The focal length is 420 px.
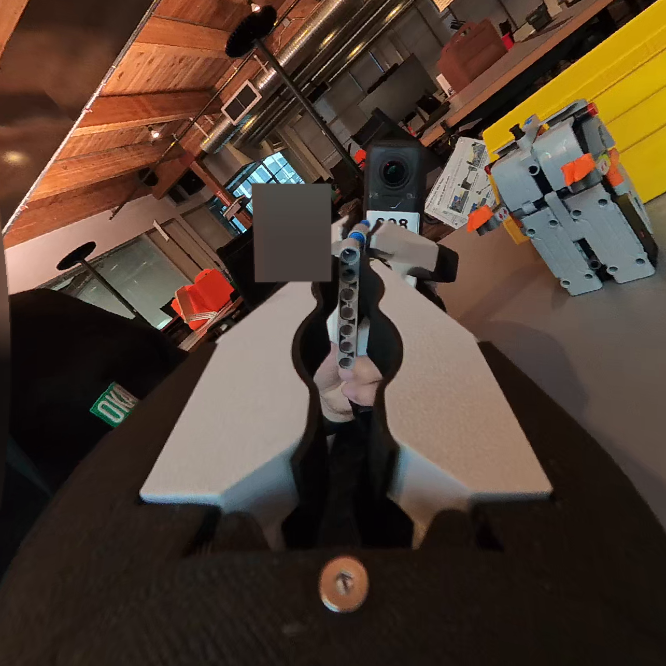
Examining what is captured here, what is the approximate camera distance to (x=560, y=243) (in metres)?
0.276

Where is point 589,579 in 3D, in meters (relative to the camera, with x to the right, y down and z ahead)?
(0.033, 0.031, 0.056)

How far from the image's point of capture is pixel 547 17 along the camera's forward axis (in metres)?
1.749

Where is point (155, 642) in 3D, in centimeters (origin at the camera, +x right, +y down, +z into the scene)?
(-1.9, 3.3, 5.0)

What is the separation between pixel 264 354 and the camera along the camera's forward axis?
0.093m

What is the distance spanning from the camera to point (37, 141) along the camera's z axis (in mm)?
3194

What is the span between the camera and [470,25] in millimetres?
2201

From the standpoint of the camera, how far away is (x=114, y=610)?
53mm

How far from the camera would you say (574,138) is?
23.1 cm

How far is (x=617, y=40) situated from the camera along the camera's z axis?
1.314 feet

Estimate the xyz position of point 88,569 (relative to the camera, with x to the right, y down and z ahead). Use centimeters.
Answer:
(-3.2, 3.0, 6.0)

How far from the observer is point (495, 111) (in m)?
1.519
